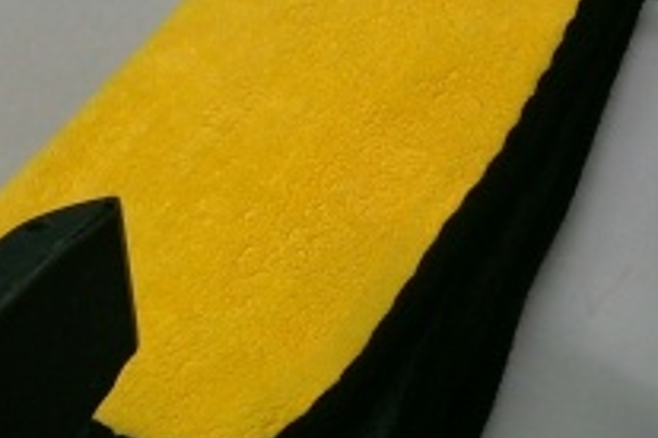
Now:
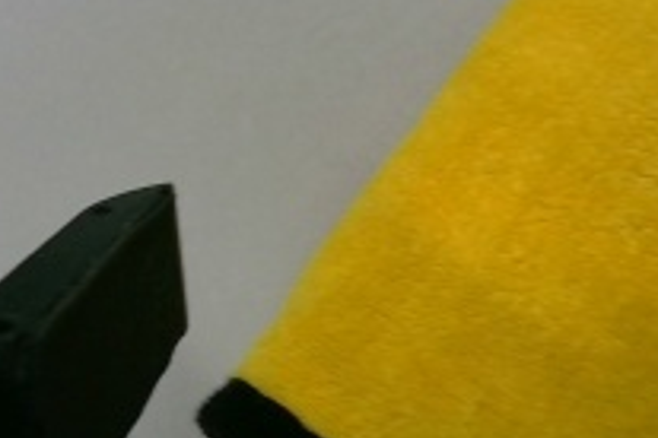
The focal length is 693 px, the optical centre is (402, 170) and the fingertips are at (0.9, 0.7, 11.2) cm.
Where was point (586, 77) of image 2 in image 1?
[190, 69]
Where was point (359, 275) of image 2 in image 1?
[1, 221]
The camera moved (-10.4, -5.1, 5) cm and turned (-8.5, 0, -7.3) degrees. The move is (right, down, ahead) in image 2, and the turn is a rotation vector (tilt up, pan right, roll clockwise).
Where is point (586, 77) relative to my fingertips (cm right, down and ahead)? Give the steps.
Match in image 1: (190, 69)
Lens distortion: small
Corrected for the turn = (190, 69) rotated by (8.5, 0, 7.3) degrees = (204, -66)
Parallax in x = 204 - 586 = -382 px
Pixels from centre = 204 - 402 = -198 px
Depth = (focal length * move right - pixels from centre * move ahead) / parallax = (693 * (-10.4) - (-198) * 5) / (-382) = (-7207.2 - (-990)) / (-382) = -6217.2 / (-382) = 16.3 cm
Right of the camera = (x - centre x) * depth / focal length = (586 - 402) * 16.3 / 693 = 4.3 cm
Down from the camera = (y - centre y) * depth / focal length = (77 - 170) * 16.3 / 693 = -2.2 cm
From the fingertips = (right, down, depth) - fingertips = (4.3, -2.2, 16.3) - (0.9, 0.7, 11.2) = (3.4, -2.9, 5.1) cm
Is that point where the fingertips would close? no
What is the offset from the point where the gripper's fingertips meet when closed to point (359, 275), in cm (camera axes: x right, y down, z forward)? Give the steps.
Match in image 1: (1, 221)
Lens distortion: small
Corrected for the turn = (1, 221) rotated by (8.5, 0, 7.3) degrees = (2, 67)
Parallax in x = 2 - 359 = -357 px
Pixels from centre = 2 - 402 = -400 px
Depth = (focal length * move right - pixels from centre * move ahead) / parallax = (693 * (-10.4) - (-400) * 5) / (-357) = (-7207.2 - (-2000)) / (-357) = -5207.2 / (-357) = 14.6 cm
Right of the camera = (x - centre x) * depth / focal length = (359 - 402) * 14.6 / 693 = -0.9 cm
Down from the camera = (y - centre y) * depth / focal length = (275 - 170) * 14.6 / 693 = 2.2 cm
From the fingertips = (right, down, depth) - fingertips = (-0.9, 2.2, 14.6) - (0.9, 0.7, 11.2) = (-1.8, 1.5, 3.4) cm
Is that point where the fingertips would close? no
